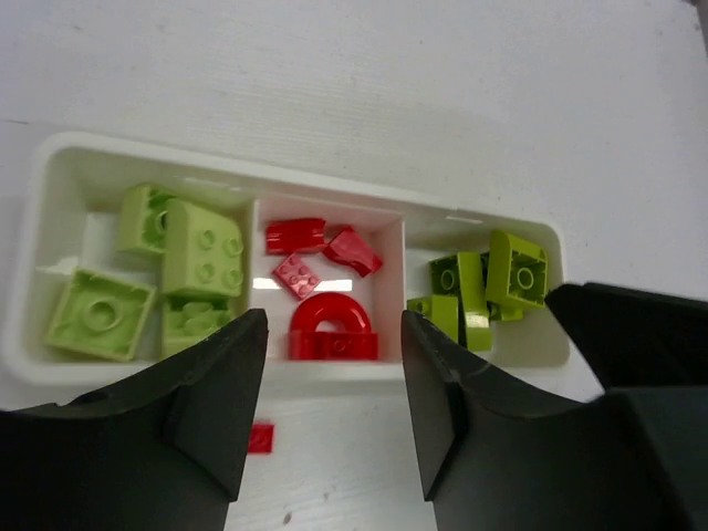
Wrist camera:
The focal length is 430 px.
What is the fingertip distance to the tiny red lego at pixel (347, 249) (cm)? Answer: about 11.4 centimeters
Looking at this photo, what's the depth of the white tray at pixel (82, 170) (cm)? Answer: about 18.6 centimeters
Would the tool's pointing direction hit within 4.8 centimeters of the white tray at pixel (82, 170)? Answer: no
